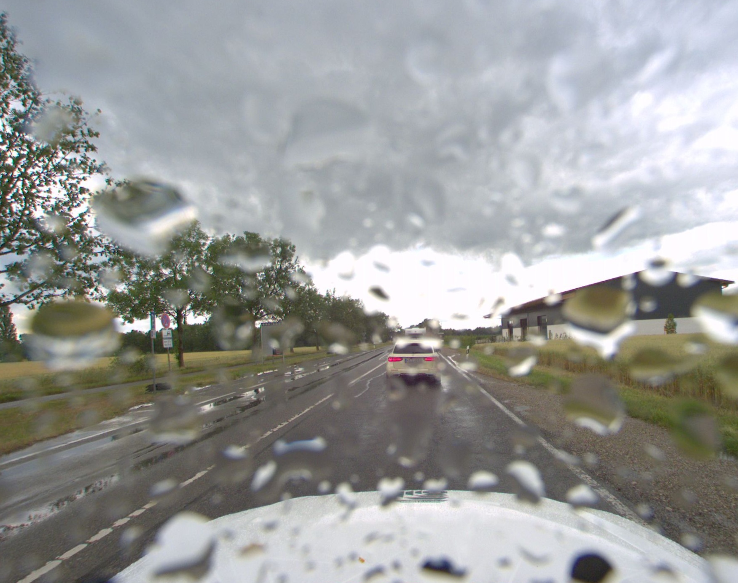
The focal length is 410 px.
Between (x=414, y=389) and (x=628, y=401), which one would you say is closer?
(x=628, y=401)

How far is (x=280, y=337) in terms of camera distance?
3298 cm

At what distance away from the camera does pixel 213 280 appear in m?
31.1

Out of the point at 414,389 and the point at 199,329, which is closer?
the point at 414,389

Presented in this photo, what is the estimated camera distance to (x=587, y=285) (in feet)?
191

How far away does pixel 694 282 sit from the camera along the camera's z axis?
5705 cm

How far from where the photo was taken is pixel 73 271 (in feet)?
52.7

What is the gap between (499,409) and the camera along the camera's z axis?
807 centimetres

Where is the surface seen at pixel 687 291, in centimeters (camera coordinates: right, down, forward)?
(4781, -19, 5706)

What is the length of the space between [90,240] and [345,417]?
15.9m

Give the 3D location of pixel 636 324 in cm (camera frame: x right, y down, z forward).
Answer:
(4026, 486, 5749)

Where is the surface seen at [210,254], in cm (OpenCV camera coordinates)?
(-1096, -242, 3050)

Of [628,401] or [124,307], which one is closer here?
[628,401]

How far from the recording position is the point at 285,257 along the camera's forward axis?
44326 millimetres

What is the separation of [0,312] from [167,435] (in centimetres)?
1519

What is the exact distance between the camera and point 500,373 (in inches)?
596

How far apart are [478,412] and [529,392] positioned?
3.77 metres

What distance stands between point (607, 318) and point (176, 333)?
6014cm

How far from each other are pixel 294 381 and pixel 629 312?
59147 mm

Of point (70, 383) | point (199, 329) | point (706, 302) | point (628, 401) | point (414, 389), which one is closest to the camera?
point (628, 401)

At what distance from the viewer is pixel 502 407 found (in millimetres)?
8232

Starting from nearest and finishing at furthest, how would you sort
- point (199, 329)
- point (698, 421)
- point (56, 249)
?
point (698, 421) < point (56, 249) < point (199, 329)

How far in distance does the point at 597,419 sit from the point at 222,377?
19715 millimetres
